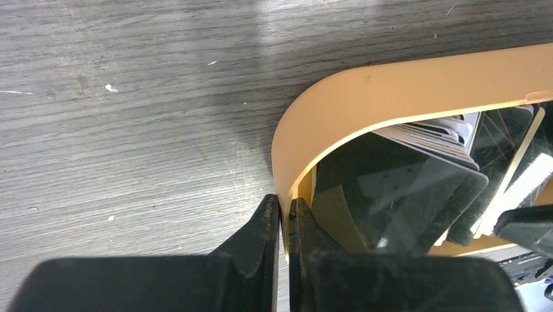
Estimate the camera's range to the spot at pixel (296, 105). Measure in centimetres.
About 13.1 centimetres.
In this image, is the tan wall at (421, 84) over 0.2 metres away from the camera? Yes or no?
No.
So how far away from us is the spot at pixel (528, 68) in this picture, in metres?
About 0.110 metres.
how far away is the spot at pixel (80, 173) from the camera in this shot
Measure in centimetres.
About 13.7 centimetres.
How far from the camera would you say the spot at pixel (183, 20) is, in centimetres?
About 10.6 centimetres.
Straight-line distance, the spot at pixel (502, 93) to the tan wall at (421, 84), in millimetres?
About 25 millimetres.
